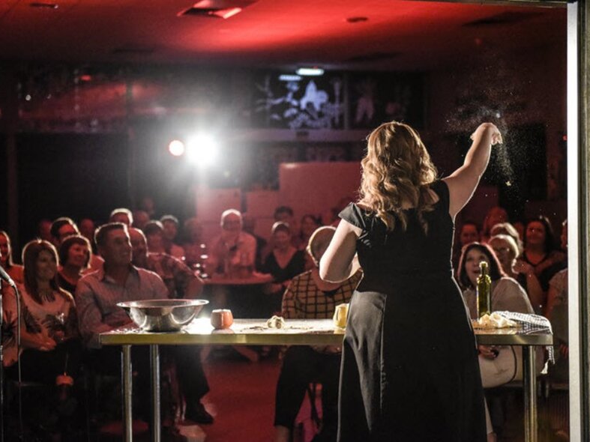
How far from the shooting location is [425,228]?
353cm

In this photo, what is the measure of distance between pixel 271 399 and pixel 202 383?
0.94m

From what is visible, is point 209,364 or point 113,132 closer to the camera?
point 209,364

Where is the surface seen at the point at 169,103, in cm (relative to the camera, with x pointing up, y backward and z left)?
(156, -1195, 167)

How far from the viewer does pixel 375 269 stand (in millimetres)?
3551

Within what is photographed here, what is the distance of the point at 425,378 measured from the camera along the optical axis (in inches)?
138

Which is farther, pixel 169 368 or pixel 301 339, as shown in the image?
pixel 169 368

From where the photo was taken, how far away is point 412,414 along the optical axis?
3527 millimetres

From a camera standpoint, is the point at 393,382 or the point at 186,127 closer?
the point at 393,382

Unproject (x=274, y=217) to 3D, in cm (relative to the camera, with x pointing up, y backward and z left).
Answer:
(4, -1189, 28)

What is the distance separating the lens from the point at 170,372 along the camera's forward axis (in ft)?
21.3

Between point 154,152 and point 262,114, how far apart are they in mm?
1552

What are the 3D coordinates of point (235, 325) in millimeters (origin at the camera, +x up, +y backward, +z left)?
(-484, -4166, 278)

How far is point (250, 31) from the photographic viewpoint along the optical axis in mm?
9161

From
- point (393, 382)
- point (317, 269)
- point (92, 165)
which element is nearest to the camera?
point (393, 382)

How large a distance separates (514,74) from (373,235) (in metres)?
1.46

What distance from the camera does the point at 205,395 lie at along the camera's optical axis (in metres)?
7.03

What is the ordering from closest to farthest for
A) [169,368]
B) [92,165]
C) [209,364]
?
[169,368]
[209,364]
[92,165]

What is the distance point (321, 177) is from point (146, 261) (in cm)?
509

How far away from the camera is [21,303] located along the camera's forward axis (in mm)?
5600

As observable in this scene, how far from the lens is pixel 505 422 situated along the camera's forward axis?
555 cm

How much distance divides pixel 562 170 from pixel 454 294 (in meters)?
1.10

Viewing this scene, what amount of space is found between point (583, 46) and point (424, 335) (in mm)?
1512
